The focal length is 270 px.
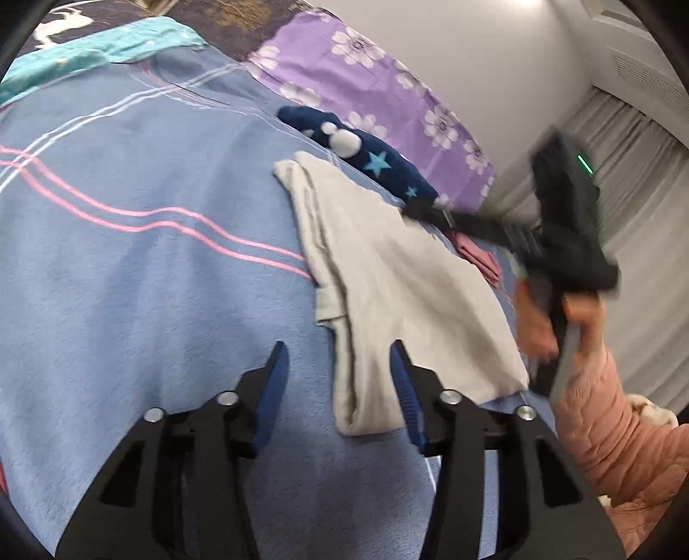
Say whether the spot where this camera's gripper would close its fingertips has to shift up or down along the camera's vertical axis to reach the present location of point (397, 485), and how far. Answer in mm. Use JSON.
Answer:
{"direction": "down", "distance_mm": 89}

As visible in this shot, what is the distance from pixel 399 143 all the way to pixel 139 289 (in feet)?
4.036

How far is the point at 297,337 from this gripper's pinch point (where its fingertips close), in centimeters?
3.2

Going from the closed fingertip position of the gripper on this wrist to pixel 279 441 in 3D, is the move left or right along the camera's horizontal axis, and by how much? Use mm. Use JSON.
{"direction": "left", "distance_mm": 29}

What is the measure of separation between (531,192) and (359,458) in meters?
1.938

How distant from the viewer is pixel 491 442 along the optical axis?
6.1 cm

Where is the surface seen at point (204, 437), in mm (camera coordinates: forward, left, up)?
(56, 38, -43)

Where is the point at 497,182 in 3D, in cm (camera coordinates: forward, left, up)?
(163.7, -116.2, 72.9)

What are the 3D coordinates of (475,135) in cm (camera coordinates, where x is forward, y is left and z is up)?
(132.4, -83.6, 90.8)

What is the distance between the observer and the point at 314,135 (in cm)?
48.4

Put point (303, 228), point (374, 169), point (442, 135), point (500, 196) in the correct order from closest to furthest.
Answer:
point (303, 228), point (374, 169), point (442, 135), point (500, 196)

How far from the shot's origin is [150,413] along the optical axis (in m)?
0.061

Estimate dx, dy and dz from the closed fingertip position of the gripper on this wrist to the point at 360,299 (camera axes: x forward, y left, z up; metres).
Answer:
(0.042, -0.013, 0.022)

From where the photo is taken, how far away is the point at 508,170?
155.7cm

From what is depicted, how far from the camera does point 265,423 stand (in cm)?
7.5

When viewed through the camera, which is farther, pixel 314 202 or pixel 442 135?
pixel 442 135

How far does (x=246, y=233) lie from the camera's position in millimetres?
182

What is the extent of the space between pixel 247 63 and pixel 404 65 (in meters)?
0.731

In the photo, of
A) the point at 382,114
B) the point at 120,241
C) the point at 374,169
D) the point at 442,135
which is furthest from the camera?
the point at 442,135

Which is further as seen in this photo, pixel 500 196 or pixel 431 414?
pixel 500 196

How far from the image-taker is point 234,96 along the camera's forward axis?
42.9 centimetres

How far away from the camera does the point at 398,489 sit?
119 mm

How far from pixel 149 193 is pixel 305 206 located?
5.10 inches

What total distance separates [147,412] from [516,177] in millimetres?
2122

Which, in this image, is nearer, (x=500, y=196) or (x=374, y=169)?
(x=374, y=169)

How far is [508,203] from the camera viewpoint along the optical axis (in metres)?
1.531

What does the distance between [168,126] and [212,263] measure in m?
0.226
